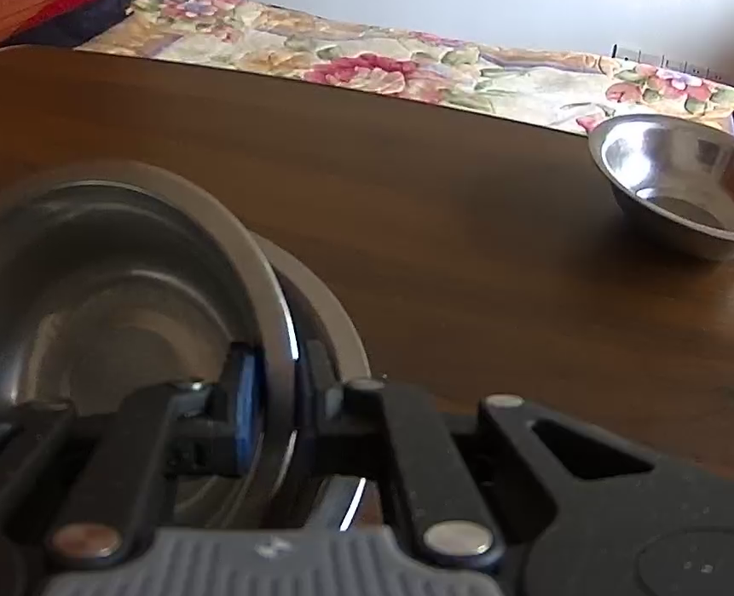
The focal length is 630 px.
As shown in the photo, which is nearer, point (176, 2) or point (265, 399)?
point (265, 399)

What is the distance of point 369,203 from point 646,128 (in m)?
0.165

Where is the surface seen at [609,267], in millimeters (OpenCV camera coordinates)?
(117, -12, 286)

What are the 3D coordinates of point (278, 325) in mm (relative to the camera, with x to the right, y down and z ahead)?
(-17, 5, 123)

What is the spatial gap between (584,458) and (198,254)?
100mm

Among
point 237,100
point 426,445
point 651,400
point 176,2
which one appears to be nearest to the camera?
point 426,445

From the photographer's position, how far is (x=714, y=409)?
0.222 meters

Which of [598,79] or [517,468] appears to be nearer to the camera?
[517,468]

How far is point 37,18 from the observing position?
1041mm

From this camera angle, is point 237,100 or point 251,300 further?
point 237,100

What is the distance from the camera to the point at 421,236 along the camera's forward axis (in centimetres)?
29.6

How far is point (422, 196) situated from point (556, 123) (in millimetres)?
767

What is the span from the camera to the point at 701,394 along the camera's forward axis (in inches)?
8.99

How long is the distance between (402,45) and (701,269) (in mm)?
1064

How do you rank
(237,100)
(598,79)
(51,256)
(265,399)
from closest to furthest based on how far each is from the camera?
(265,399) → (51,256) → (237,100) → (598,79)

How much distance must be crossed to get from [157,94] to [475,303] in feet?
0.901

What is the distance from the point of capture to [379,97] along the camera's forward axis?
0.409 m

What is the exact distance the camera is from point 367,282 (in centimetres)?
27.0

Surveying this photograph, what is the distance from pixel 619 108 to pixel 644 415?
38.36 inches

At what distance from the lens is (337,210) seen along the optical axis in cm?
30.7

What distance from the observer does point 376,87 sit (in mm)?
1067

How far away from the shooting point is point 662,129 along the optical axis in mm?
322

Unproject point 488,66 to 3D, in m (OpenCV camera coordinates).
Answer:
(0.248, -0.446, 1.166)
